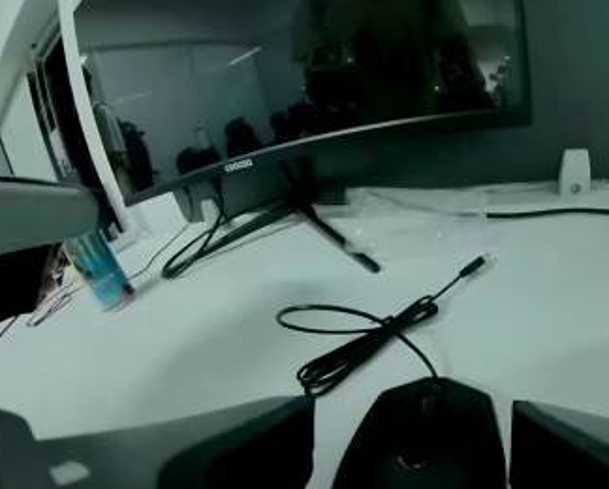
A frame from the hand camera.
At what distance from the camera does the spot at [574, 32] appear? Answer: about 17.5 centimeters
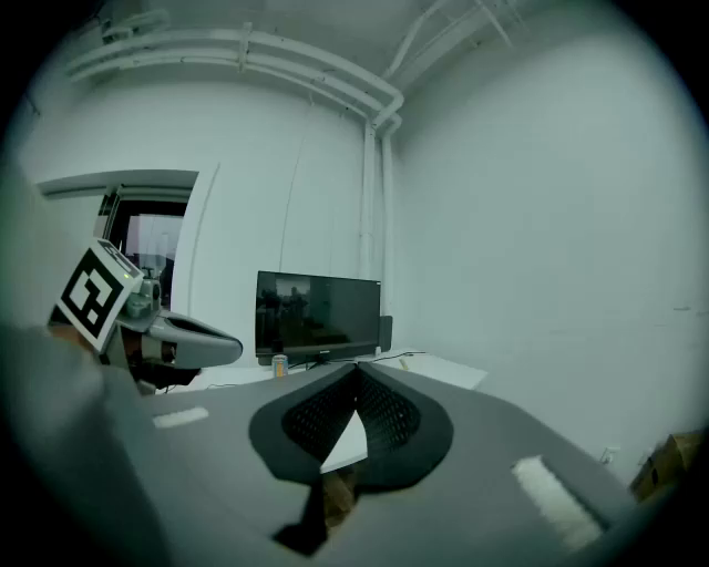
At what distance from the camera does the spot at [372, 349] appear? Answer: about 101.3 centimeters
